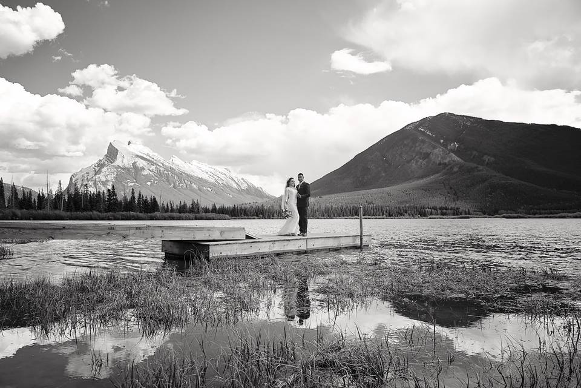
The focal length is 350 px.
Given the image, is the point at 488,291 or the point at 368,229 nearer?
the point at 488,291

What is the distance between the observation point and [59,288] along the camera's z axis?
8.27 m

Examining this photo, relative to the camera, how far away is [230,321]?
666cm

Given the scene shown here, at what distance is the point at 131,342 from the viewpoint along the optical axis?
5.42 m

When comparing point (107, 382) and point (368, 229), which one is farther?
point (368, 229)

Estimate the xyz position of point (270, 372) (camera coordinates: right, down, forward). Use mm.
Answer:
(-234, 2123, 4184)

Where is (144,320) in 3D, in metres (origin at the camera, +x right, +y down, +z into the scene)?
(-2.74, 2.37, 6.61)

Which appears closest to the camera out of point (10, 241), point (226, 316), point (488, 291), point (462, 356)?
point (462, 356)

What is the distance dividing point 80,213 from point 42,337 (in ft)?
273

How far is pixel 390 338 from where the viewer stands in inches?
224

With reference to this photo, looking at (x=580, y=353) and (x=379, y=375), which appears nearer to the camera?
(x=379, y=375)

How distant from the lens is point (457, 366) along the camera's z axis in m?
4.60

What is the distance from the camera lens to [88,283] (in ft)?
29.3

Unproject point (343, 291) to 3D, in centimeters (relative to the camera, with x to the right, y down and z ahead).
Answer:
(141, 261, 938)

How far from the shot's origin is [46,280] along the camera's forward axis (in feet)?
32.0

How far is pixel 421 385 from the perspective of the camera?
401 centimetres

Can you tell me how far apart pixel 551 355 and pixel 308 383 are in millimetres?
3732

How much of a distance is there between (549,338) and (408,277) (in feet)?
18.4

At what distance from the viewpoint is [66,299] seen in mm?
7562

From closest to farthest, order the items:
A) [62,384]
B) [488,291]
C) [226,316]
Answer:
[62,384] < [226,316] < [488,291]

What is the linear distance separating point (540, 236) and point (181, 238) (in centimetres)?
3920

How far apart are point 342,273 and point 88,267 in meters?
10.00

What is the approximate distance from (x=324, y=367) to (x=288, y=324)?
2.06 m
